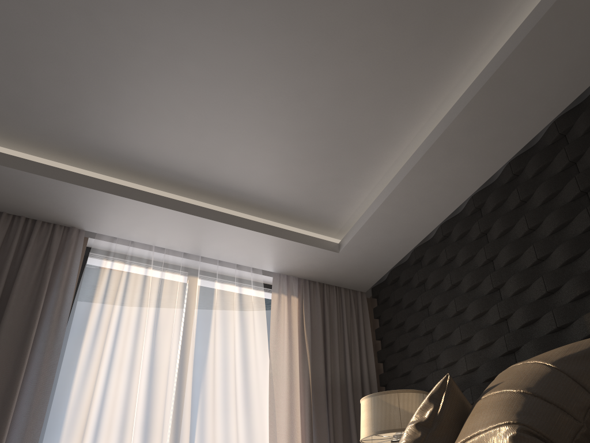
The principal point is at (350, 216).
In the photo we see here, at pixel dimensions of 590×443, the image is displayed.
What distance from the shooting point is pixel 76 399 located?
3.12 metres

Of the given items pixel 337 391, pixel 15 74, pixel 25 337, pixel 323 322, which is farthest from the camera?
pixel 323 322

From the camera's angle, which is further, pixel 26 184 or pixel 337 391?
pixel 337 391

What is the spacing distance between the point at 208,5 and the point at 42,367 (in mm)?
2327

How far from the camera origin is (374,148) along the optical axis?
3.32 m

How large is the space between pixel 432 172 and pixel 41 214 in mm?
2634

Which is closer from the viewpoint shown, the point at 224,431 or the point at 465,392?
the point at 465,392

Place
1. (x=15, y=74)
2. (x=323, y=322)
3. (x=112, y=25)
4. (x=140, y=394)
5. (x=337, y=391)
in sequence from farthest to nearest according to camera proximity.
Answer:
(x=323, y=322), (x=337, y=391), (x=140, y=394), (x=15, y=74), (x=112, y=25)

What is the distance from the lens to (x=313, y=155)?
3.35m

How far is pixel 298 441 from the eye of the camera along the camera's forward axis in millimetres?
3686

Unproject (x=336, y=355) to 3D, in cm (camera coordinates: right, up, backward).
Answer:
(-12, -118, -429)

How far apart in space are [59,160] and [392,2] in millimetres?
2318

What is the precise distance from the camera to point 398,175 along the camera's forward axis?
338cm

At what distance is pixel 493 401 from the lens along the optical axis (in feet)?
5.02

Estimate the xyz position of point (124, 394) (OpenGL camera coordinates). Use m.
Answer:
(-1.47, -1.15, -3.28)

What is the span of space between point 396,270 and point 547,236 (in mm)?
1709

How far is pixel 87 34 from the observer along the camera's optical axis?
8.11ft

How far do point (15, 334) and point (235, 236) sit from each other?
1.49 meters

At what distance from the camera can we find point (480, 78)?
8.87 ft

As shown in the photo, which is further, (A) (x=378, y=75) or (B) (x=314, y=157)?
(B) (x=314, y=157)

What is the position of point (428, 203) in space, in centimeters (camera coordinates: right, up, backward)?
(55, 9, -359)

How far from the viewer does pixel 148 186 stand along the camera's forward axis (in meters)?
3.53

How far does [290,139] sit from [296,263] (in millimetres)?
1355
